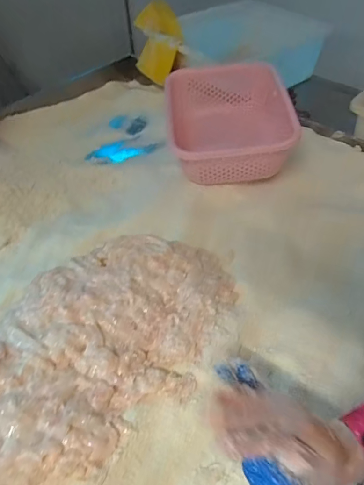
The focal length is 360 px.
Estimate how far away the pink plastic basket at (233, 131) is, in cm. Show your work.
Endpoints: (168, 126), (301, 126)
Real size: about 29.2 cm
Apparent size = 301 - 168 = 133 px
Depth = focal length * real size / apparent size = 360 * 29.2 / 133 = 79.0 cm
